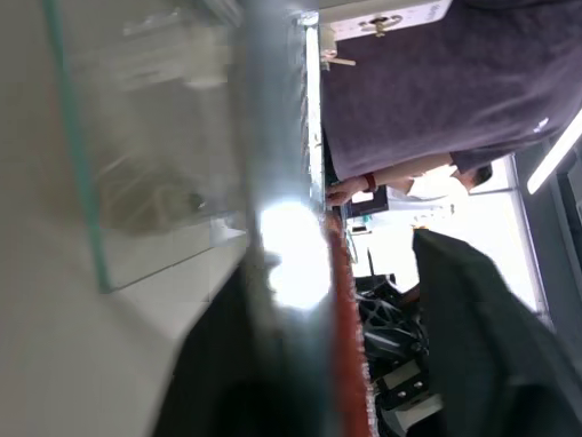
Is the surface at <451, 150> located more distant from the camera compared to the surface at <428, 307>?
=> yes
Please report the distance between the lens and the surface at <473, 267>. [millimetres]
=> 74 millimeters
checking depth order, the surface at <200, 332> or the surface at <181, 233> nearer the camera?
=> the surface at <200, 332>
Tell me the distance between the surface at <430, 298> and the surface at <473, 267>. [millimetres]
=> 17 millimeters
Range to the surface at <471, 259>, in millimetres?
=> 77 millimeters
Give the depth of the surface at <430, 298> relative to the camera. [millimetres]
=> 89 millimeters
